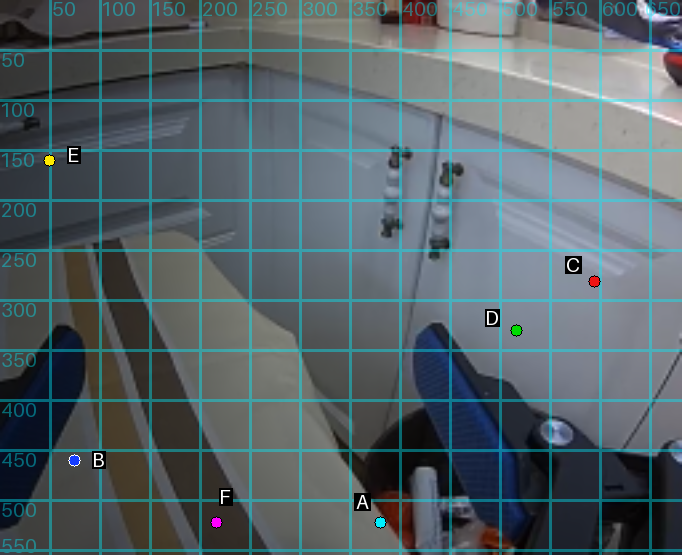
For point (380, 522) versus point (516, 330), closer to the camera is point (380, 522).
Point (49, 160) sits 24 in from the camera.
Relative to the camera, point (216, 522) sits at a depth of 9 in.
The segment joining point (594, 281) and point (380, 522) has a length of 13 in.
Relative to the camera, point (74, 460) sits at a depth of 10 in.
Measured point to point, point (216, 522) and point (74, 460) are 4 in apart.
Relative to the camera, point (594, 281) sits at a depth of 18 in.
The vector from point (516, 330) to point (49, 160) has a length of 26 in.
